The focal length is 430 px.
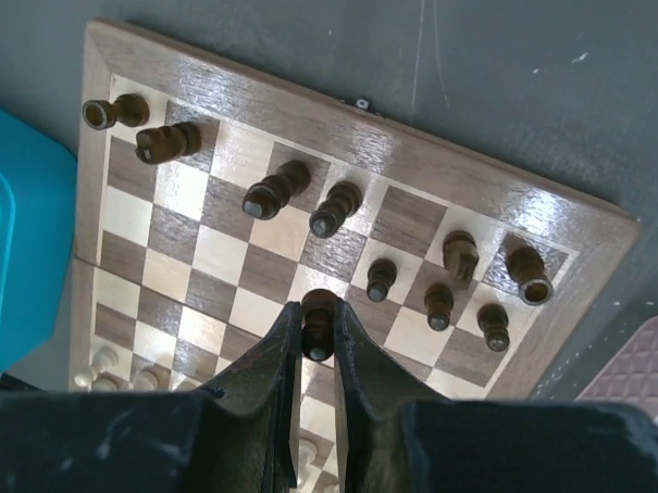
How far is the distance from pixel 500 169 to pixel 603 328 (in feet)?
0.388

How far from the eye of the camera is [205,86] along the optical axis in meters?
0.213

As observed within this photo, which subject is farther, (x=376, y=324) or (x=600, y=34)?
(x=376, y=324)

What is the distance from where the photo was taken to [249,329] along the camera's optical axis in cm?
26.3

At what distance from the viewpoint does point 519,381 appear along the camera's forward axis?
232 millimetres

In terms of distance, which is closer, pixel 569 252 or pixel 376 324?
pixel 569 252

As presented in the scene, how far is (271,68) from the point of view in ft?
0.744

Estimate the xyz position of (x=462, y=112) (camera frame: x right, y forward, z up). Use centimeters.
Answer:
(6.7, 21.2, 6.7)

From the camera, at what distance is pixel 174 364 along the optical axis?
0.291 metres

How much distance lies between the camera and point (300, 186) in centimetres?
20.9

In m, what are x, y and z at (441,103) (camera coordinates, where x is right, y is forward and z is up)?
(0.056, 0.213, 0.072)

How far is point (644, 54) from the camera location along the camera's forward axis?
0.186 meters

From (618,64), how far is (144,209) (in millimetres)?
253

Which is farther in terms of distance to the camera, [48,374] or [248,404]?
[48,374]

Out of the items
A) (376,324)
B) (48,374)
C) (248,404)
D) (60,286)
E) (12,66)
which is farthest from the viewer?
(48,374)

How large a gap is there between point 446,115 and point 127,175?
0.585 ft

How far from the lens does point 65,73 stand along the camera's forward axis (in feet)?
0.842

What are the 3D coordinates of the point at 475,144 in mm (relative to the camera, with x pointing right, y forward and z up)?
(75, 216, 52)

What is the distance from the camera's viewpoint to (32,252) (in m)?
0.270

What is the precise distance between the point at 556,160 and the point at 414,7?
0.101 metres

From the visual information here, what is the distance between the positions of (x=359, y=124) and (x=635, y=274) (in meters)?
0.165

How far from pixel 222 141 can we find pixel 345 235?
0.264 ft

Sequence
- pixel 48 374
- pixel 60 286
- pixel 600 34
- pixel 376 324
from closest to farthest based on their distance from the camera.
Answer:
pixel 600 34 → pixel 376 324 → pixel 60 286 → pixel 48 374
